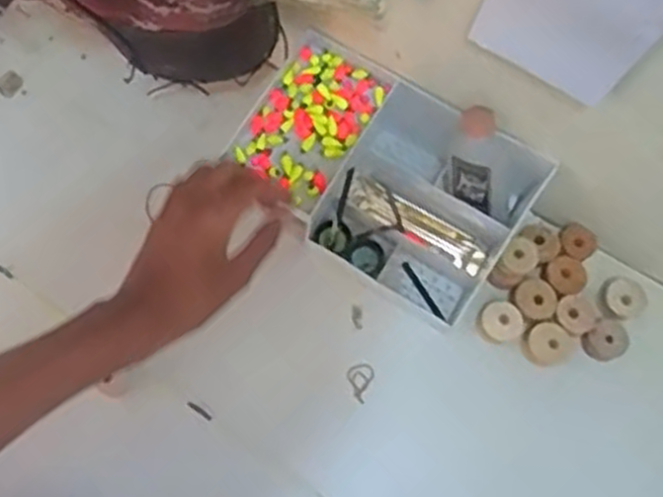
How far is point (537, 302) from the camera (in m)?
0.662
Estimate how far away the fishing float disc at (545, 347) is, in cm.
65.4
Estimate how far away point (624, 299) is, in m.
0.655
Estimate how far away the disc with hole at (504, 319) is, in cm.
66.3
